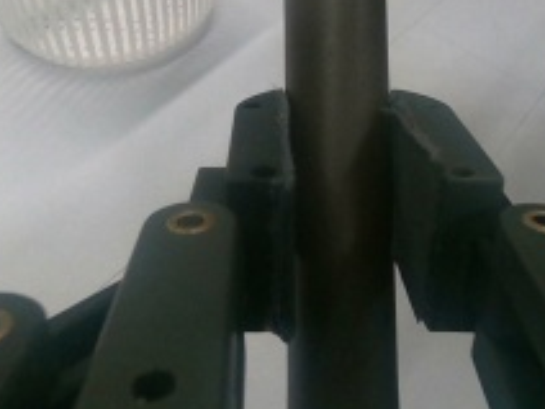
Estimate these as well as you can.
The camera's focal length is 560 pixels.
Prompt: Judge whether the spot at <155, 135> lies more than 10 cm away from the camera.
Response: Yes.

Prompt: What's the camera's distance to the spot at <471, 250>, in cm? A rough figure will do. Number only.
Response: 8

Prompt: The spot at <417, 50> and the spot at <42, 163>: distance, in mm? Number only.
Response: 224

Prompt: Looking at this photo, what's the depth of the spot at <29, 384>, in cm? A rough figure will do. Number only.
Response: 6

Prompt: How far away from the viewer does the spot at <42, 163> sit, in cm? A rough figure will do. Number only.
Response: 26

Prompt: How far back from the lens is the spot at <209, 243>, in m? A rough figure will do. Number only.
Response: 0.08

